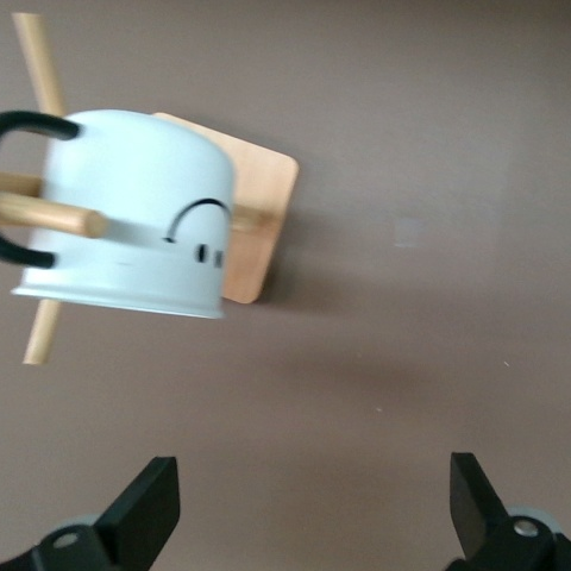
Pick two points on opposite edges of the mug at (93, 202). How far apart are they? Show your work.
Real span ≈ 8.5 cm
Edges: (83, 303), (104, 110)
Span in the image = √((104 - 83)² + (303 - 110)²) = 194 px
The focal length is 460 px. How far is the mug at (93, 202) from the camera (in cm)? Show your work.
Distance from the camera = focal length · real span / span in the image = 460 · 8.5 / 194 = 20.2 cm
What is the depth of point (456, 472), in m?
0.138
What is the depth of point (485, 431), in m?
0.498
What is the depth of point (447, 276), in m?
0.477
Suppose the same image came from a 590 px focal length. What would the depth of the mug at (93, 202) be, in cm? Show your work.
Distance from the camera = focal length · real span / span in the image = 590 · 8.5 / 194 = 25.9 cm
